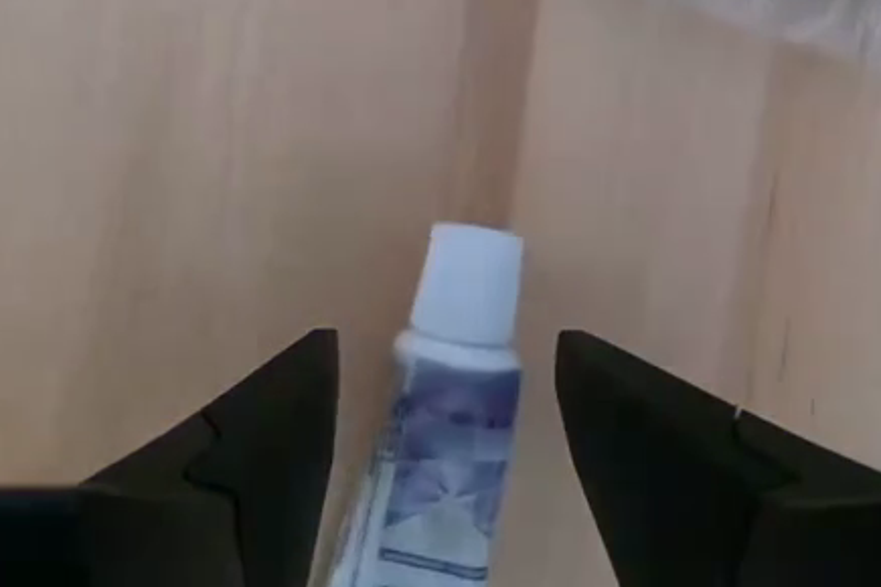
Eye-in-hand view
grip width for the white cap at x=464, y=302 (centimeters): 1.6
